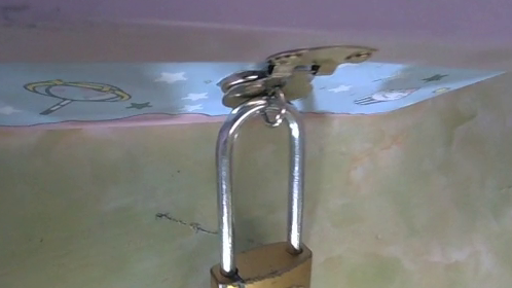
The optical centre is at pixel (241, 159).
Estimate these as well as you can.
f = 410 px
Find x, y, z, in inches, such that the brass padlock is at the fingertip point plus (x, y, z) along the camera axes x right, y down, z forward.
[0.2, 0.2, 0.6]
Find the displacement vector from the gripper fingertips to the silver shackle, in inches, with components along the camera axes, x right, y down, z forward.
[0.1, -1.7, 0.0]
